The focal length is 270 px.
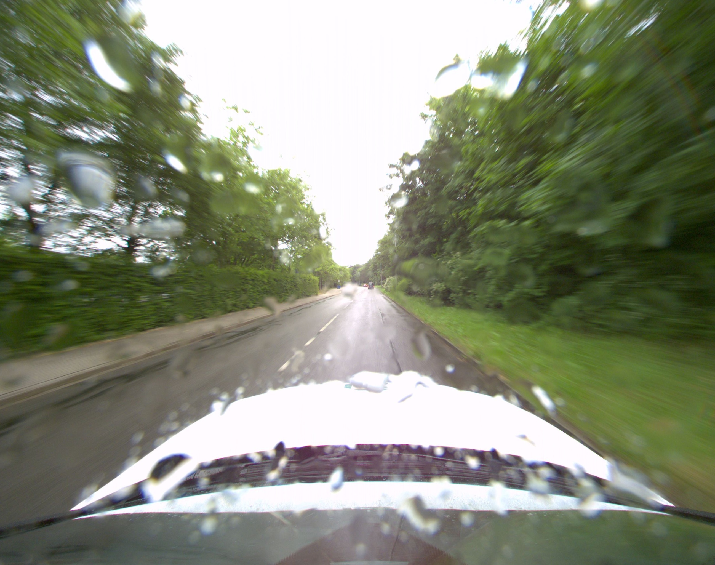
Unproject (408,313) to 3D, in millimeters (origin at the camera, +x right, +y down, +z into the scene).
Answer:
(2341, 1618, 13549)

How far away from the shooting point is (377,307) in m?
16.8

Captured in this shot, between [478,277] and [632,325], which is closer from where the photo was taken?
[632,325]

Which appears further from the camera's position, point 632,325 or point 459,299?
point 459,299

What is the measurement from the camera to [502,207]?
24.6 ft

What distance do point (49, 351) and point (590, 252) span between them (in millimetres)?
12263

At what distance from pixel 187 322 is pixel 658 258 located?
45.3 feet

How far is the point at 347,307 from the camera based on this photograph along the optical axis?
1694cm

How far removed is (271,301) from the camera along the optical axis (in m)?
19.6

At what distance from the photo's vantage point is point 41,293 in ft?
19.8

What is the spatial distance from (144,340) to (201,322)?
129 inches

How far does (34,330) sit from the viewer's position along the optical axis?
5811mm

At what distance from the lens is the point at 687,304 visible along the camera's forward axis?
4283mm

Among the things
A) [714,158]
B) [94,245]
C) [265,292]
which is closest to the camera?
[714,158]

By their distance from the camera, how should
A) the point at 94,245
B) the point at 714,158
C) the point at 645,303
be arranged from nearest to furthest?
the point at 714,158
the point at 645,303
the point at 94,245

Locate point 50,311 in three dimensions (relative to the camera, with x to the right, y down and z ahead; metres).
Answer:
(-7.22, 0.69, 6.19)

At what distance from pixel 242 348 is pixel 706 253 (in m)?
8.91

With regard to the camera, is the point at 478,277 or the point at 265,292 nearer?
the point at 478,277

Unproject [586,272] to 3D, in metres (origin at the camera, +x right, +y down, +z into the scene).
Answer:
(5.19, -0.19, 6.19)

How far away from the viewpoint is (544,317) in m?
6.00

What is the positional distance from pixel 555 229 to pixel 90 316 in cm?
1184

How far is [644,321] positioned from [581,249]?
1888mm

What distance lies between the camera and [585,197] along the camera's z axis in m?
4.64
